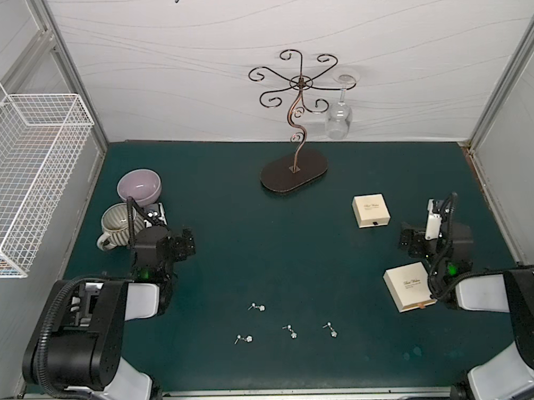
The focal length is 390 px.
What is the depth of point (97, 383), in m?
0.45
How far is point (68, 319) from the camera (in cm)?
51.6
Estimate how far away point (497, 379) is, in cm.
59.6
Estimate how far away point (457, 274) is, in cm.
76.3
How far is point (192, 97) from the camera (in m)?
1.12
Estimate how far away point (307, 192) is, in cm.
112.4
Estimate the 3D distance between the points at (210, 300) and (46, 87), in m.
0.66
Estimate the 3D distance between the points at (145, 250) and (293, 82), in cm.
51.2
